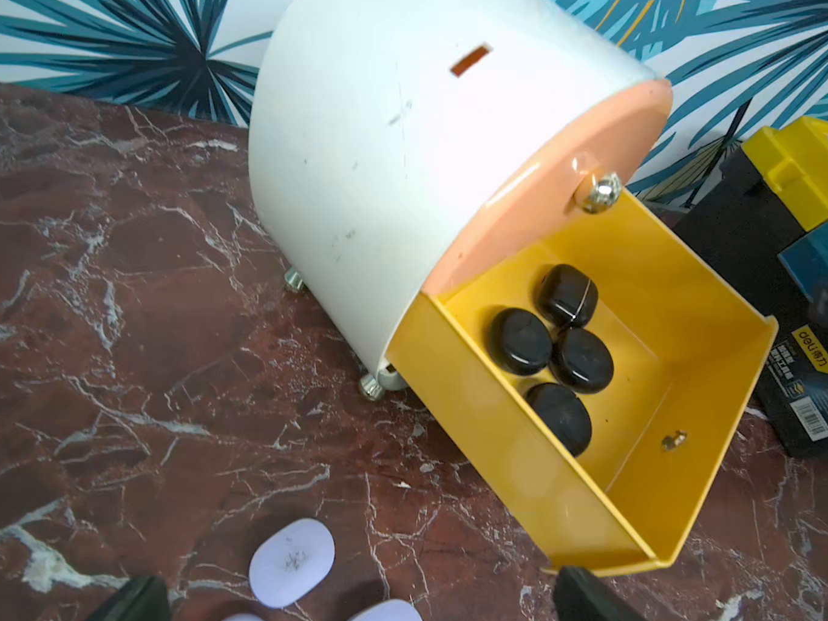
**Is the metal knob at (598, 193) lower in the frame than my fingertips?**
No.

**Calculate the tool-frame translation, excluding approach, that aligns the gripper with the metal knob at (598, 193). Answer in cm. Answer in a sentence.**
To center the metal knob at (598, 193) on the tool axis, the gripper moves 12.7 cm right and 6.1 cm up.

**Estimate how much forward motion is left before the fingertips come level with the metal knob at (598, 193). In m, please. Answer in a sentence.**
Measured along the approach axis, the fingertips are short of the metal knob at (598, 193) by 0.169 m.

